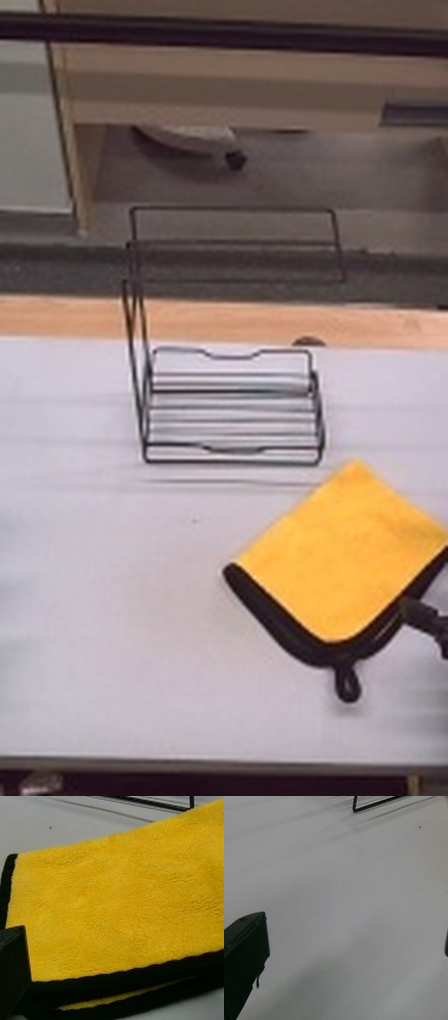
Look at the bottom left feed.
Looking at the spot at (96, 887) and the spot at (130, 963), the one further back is the spot at (96, 887).
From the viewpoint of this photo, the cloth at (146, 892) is 7.4 in away.
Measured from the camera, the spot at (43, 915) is 7.8 in away.
